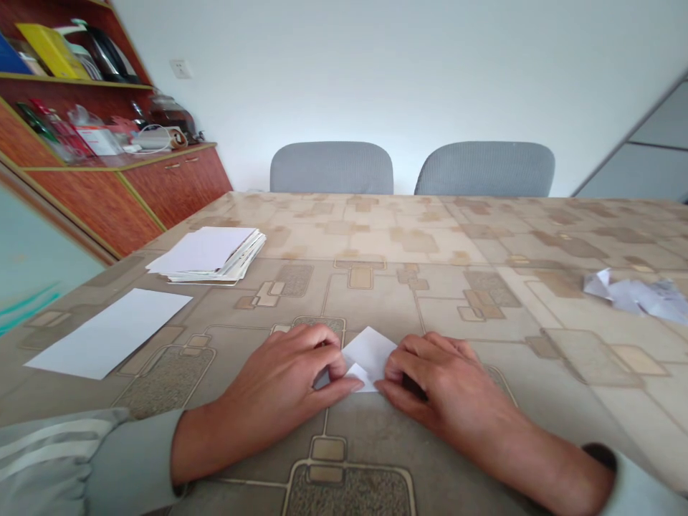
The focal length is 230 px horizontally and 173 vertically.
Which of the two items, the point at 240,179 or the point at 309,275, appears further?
the point at 240,179

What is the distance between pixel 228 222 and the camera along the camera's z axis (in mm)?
532

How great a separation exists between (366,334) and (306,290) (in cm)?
12.2

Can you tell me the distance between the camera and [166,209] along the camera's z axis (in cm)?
116.0

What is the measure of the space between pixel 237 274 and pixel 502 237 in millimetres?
517

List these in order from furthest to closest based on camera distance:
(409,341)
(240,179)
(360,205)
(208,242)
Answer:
(240,179) > (360,205) > (208,242) > (409,341)

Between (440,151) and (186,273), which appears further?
(440,151)

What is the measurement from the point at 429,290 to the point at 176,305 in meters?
0.360

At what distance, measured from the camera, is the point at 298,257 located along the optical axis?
1.342 feet

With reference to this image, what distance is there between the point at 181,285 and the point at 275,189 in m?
0.507

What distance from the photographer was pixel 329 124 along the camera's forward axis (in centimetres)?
152.4

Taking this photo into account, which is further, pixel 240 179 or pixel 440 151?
pixel 240 179

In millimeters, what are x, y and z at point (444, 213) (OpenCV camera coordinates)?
(257, -152, 571)

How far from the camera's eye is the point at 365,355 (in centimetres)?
24.7

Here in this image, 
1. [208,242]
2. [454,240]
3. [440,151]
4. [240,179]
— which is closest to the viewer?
[208,242]

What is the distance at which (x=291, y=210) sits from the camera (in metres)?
0.583

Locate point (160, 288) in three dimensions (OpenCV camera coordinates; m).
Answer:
(-0.277, 0.060, 0.343)

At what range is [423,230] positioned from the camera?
0.493 metres

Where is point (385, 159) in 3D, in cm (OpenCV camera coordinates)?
(13.3, -42.0, 71.5)

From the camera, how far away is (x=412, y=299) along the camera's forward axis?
1.055ft

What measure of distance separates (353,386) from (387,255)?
0.267 meters

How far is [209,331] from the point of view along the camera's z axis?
278 millimetres

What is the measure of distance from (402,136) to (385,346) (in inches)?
65.57
